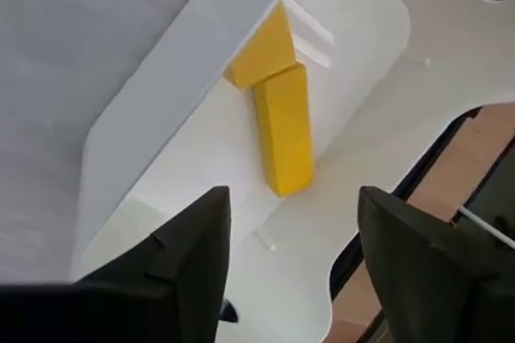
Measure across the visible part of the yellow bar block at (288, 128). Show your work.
Physical size ~ 2.8 cm
Edges: (260, 131), (309, 127)
Size in the image = sqrt((309 - 260)**2 + (131 - 127)**2) = 49 px
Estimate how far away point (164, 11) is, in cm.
17.9
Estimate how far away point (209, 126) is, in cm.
21.0
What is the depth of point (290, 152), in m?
0.22
